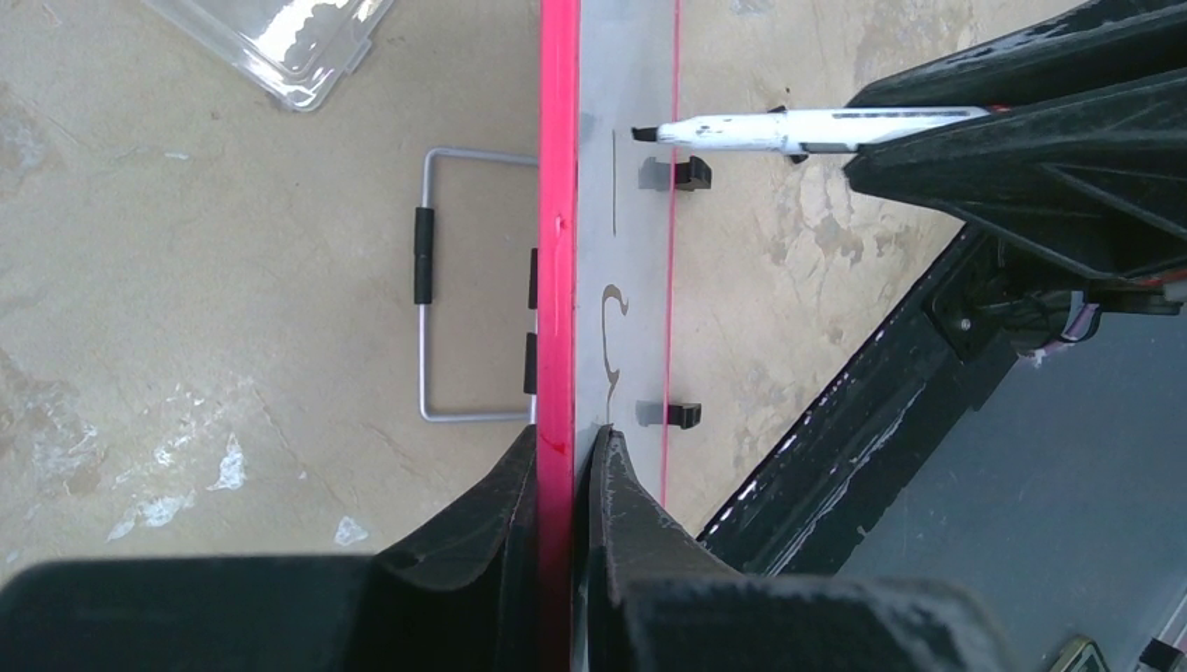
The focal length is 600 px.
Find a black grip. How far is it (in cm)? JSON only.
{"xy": [422, 245], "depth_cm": 32.9}
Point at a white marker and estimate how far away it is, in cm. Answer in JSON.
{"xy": [797, 132], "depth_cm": 13.3}
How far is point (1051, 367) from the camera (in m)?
0.533
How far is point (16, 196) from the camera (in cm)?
26.9
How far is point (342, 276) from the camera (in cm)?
32.1
